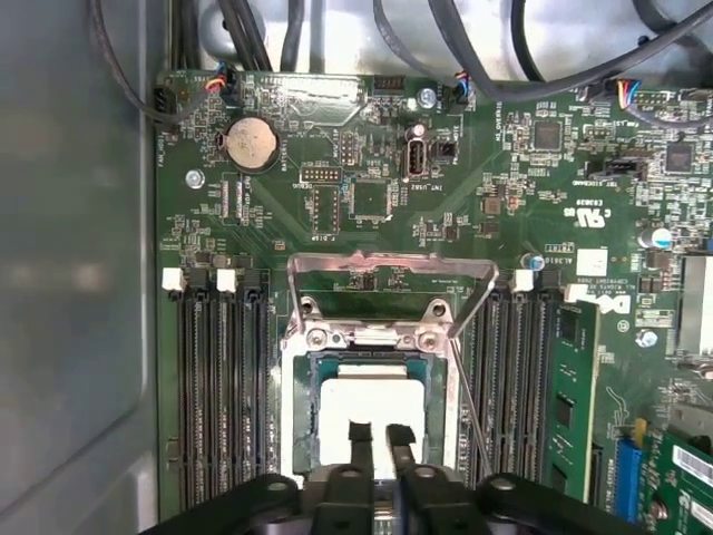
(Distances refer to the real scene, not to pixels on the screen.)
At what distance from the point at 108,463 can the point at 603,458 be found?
0.670 feet

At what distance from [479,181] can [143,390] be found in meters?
0.165

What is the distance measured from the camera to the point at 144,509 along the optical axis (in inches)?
7.37

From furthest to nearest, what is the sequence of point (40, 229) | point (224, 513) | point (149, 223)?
1. point (149, 223)
2. point (40, 229)
3. point (224, 513)

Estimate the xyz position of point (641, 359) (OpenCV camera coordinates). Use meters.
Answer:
(0.128, 0.038, 0.195)

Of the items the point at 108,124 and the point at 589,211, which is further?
the point at 589,211

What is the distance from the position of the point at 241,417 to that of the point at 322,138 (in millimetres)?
123

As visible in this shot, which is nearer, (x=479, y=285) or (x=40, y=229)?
(x=40, y=229)

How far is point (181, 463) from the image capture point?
7.47 inches

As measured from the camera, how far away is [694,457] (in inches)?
6.25

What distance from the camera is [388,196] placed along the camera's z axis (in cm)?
18.6

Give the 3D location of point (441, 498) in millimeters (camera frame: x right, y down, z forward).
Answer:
(19, 49, 95)

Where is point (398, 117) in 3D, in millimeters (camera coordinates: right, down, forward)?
(18, -65, 184)

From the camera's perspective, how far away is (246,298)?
17.6 centimetres

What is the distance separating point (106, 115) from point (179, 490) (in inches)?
6.09

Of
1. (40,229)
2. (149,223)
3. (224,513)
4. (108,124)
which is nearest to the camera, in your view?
(224,513)

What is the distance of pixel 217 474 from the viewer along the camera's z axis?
0.624ft

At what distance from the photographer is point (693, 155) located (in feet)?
0.620

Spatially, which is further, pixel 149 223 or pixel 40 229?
pixel 149 223

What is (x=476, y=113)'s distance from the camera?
0.607ft

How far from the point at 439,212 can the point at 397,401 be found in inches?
3.20

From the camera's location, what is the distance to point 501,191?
0.186 metres

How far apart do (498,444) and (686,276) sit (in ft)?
0.359
